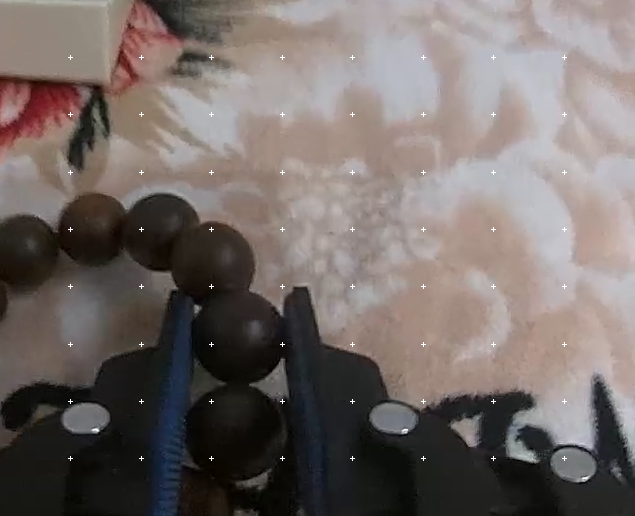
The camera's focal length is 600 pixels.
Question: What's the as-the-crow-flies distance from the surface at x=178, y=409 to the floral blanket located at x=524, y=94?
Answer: About 7.5 inches apart.

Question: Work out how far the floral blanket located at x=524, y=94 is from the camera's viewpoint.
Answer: Close to 8.8 inches.

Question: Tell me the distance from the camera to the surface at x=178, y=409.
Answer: I'd say 3.5 inches.

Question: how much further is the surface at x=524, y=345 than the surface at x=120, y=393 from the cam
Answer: Around 2.7 inches, I think.

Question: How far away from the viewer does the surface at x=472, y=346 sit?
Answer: The depth is 6.1 inches.

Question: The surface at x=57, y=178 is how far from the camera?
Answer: Roughly 6.7 inches.

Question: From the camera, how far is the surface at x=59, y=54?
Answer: Approximately 6.9 inches.

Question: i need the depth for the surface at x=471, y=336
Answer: Somewhere near 6.2 inches.

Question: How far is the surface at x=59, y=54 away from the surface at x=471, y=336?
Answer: Somewhere around 6.1 inches.

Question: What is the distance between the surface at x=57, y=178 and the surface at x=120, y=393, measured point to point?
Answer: About 4.1 inches.

